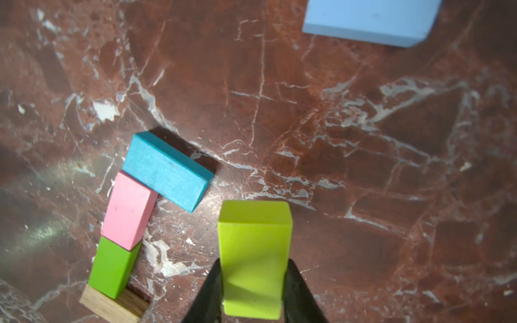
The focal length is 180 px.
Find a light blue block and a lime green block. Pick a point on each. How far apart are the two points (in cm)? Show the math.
Light blue block: at (171, 174), depth ≈ 12.9 cm
Lime green block: at (255, 223), depth ≈ 7.2 cm
Offset in the image plane ≈ 6.1 cm
Depth offset = 12.9 - 7.2 = 5.7 cm
Straight-line distance = √(offset in the image plane² + depth offset²) = √(6.1² + 5.7²) = 8.3 cm
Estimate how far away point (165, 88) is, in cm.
12.9
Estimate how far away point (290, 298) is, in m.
0.075
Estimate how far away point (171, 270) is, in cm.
17.1
